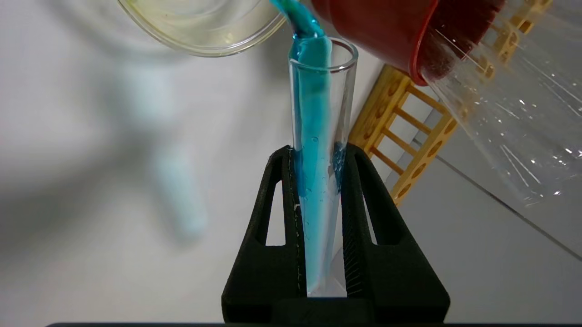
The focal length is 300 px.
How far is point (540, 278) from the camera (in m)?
0.418
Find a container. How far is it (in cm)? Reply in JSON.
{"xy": [200, 32], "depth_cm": 16.2}
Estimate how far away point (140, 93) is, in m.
0.162
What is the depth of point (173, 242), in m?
0.270
